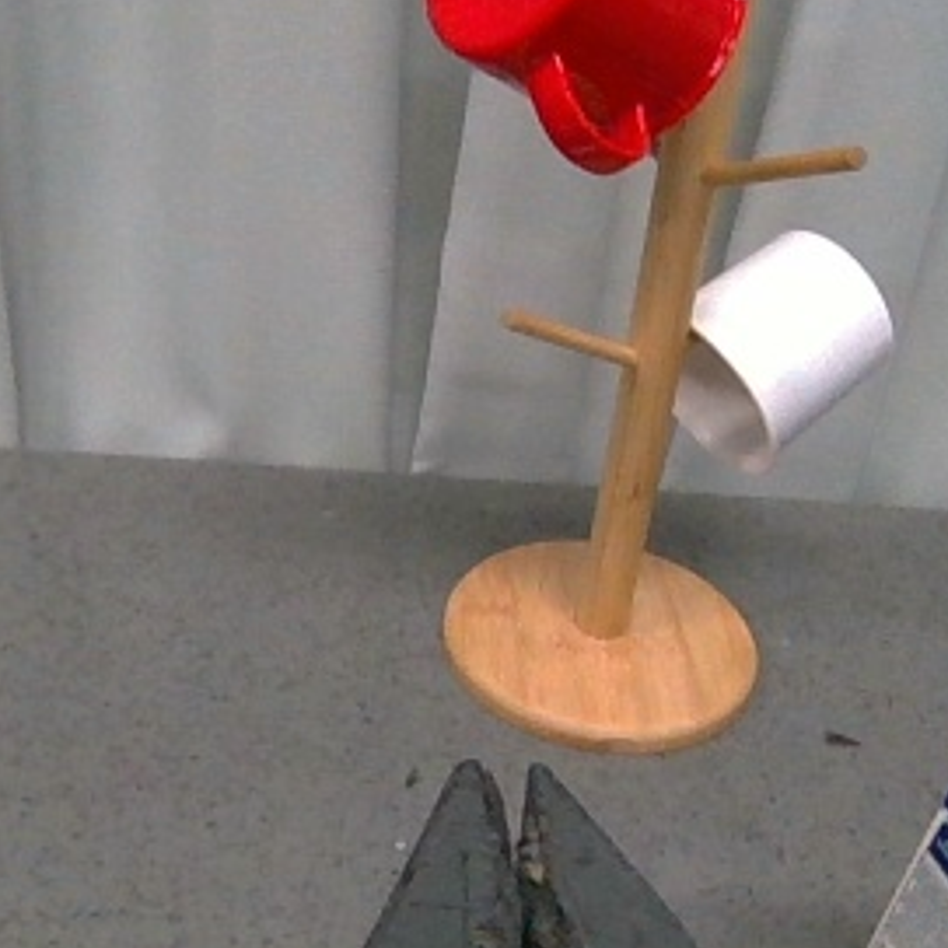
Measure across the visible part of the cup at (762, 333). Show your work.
Real size ≈ 6.1 cm
Opposite edges: (714, 281), (827, 405)
Size in pixels = √((827 - 714)² + (405 - 281)²) = 168 px
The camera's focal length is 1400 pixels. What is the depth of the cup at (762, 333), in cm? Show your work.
Depth = focal length · real size / size in pixels = 1400 · 6.1 / 168 = 50.8 cm
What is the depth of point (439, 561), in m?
0.640
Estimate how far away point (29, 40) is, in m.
0.602
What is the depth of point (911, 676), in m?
0.589
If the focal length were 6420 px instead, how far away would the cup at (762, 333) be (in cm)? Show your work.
Depth = focal length · real size / size in pixels = 6420 · 6.1 / 168 = 233.1 cm
